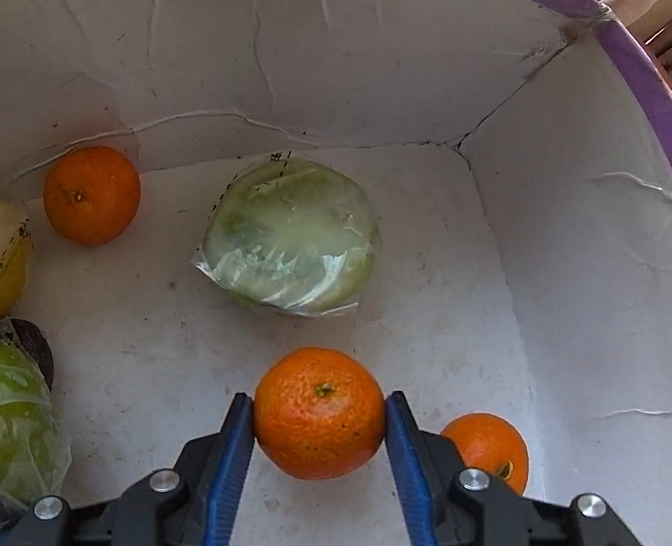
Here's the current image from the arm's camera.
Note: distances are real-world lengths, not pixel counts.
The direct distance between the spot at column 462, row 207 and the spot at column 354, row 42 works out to 10.0 centimetres.
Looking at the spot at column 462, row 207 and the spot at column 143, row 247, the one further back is the spot at column 462, row 207.
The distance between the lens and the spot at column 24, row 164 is 11.7 centimetres.
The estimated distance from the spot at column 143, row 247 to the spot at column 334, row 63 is 10.0 centimetres.
